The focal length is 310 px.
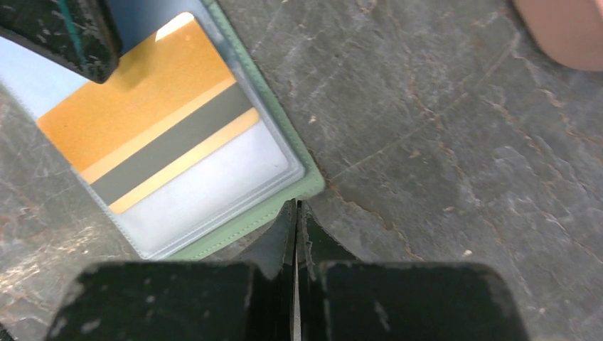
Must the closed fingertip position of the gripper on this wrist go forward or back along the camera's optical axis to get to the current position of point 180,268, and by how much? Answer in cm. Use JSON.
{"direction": "back", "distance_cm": 11.6}

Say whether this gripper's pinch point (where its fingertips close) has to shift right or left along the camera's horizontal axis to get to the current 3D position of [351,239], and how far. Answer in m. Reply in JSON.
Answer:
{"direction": "right", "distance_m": 0.031}

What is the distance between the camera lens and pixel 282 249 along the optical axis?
86 mm

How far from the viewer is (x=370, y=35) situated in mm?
145

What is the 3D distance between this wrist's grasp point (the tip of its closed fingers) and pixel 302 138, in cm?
3.5

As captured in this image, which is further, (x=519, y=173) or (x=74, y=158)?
(x=519, y=173)

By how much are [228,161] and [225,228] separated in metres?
0.038

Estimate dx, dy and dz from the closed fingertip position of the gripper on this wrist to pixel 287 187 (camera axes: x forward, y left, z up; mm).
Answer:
(13, 5, 8)

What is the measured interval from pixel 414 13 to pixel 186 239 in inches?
6.20

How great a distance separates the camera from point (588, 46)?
12.3cm

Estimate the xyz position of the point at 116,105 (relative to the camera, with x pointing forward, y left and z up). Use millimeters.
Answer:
(135, 81, 29)

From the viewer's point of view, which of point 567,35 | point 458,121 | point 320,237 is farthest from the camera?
point 458,121

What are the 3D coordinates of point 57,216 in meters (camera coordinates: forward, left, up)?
(0.163, 0.129, -0.024)

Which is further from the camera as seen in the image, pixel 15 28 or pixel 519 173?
pixel 519 173

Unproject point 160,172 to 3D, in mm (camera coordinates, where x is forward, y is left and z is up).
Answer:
(146, 66, -1)

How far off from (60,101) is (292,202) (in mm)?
115

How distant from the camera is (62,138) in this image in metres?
0.137

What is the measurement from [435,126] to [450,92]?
0.060ft

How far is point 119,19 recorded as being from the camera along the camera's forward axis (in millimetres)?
132

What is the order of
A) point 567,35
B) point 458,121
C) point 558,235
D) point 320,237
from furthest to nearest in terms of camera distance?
point 558,235
point 458,121
point 567,35
point 320,237

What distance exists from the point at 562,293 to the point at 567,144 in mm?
100

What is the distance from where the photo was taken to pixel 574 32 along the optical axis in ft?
0.403

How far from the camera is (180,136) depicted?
0.464 feet

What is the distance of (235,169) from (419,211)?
0.104m

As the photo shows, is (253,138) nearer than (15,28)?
No

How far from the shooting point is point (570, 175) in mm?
171

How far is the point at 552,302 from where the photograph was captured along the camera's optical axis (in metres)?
0.197
